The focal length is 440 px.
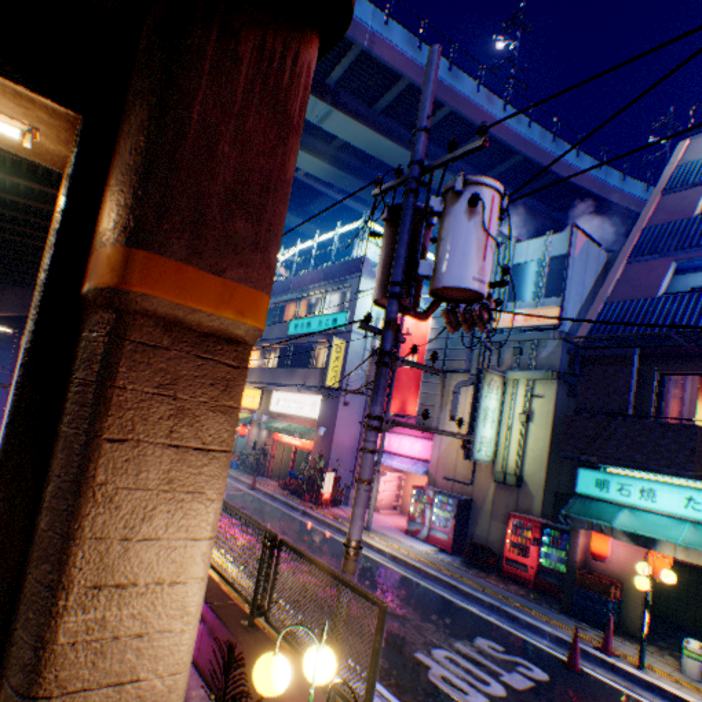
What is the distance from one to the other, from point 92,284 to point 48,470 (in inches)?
66.0

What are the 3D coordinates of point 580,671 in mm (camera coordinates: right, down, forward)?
(4788, 6761, 9333)

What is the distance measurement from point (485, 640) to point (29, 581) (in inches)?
390

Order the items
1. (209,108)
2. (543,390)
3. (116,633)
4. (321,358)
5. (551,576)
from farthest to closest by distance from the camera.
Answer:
(321,358) → (543,390) → (551,576) → (209,108) → (116,633)

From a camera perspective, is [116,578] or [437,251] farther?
[437,251]

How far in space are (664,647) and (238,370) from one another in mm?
13495

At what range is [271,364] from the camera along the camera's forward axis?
97.2ft

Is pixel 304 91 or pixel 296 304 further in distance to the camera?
pixel 296 304

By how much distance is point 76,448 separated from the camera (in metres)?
3.25

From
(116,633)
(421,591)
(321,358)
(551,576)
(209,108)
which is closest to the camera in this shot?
(116,633)

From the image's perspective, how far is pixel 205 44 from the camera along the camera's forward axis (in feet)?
12.6

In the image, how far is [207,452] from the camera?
151 inches

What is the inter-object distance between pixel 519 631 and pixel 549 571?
343 cm

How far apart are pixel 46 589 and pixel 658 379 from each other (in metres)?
14.2

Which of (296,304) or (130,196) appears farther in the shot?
(296,304)

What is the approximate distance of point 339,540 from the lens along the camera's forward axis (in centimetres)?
1593

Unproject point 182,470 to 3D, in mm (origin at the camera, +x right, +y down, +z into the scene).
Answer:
(-1483, 1046, 3688)

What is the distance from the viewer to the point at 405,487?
23.1 m

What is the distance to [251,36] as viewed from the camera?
4.11m

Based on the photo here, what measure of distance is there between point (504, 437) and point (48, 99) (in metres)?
16.4

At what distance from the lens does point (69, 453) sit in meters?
3.27

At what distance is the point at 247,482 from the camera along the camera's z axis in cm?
2348

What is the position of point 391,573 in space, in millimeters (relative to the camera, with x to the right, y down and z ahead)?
(1210, 6870, 13334)
